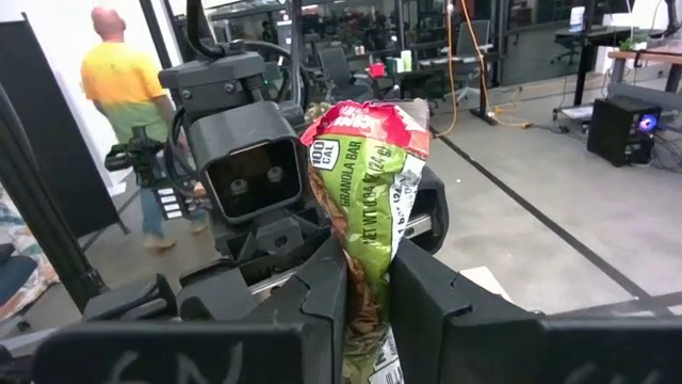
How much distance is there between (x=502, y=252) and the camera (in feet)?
7.160

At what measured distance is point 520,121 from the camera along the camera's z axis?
4280 millimetres

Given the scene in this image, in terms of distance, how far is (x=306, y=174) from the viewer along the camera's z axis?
18.1 cm

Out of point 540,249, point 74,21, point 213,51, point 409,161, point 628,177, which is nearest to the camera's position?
point 409,161

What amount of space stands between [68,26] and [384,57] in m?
3.128

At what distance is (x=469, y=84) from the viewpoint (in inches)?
205.08

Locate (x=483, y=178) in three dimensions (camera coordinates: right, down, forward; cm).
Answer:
(130.1, -8.7, 310.8)

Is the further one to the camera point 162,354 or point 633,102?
point 633,102

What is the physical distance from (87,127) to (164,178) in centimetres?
236.1

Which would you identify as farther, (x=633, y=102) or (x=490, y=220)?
(x=633, y=102)

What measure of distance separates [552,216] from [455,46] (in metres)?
2.826

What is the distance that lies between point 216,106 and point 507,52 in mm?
5921

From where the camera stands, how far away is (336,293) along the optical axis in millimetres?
67

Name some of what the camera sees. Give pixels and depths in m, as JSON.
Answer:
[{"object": "shiny wrapper", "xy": [368, 203], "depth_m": 0.076}]

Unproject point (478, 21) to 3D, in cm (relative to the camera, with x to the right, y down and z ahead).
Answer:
(186.9, -221.2, 457.5)

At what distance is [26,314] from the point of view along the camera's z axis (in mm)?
2307

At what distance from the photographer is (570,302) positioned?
1758 mm

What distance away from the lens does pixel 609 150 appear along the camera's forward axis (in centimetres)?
302.4
